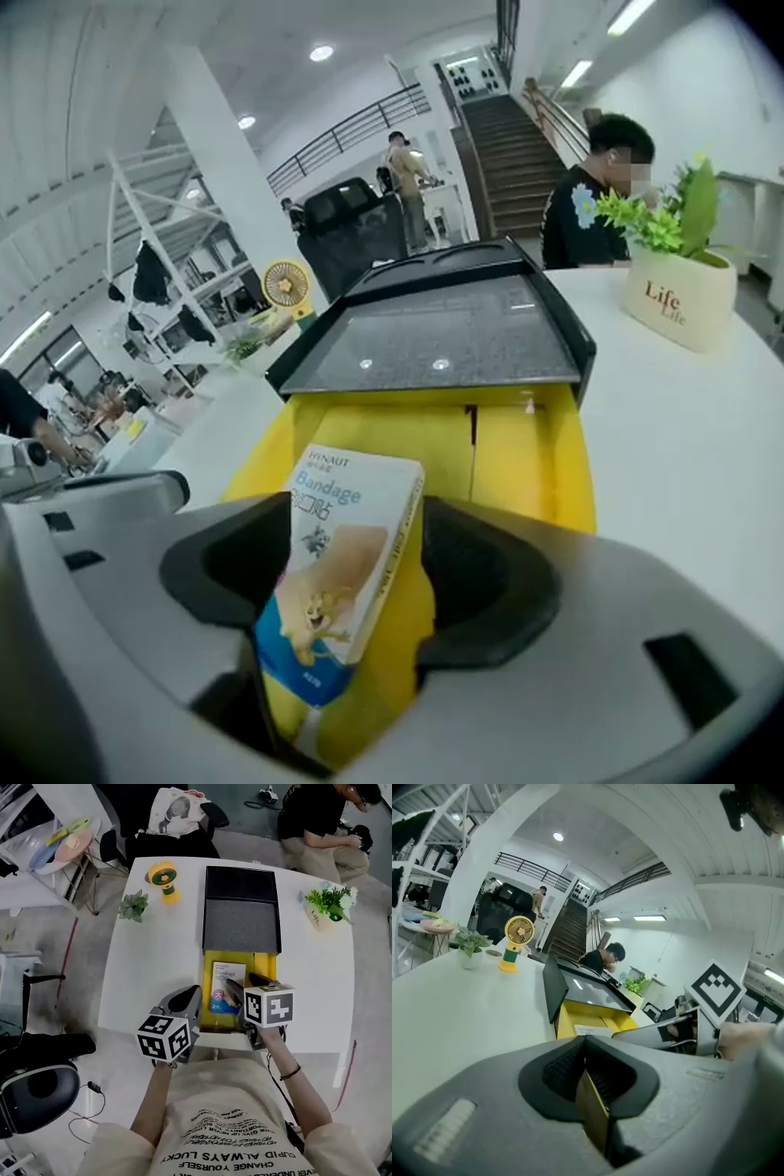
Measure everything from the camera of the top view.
I'd like the distance from the camera to point <193, 408>.
A. 4.755 m
B. 2.207 m
B. 2.207 m
What's the camera depth reading for point <335, 286>?
A. 1.056 m
B. 1.743 m
A. 1.056 m
I want to know how far point <294, 185> is from the camera.
A. 2.662 m
B. 5.529 m
B. 5.529 m
I want to know how far point <373, 259> is from the camera.
A. 4.169 m
B. 2.036 m
C. 0.994 m
D. 8.538 m
C. 0.994 m
What is the distance between the camera and point <480, 230>?
A. 2.187 m
B. 4.762 m
A. 2.187 m
dist point <294, 185> to point <325, 382>?
A. 28.660 m
B. 9.079 m
C. 16.131 m
D. 50.920 m
B. 9.079 m
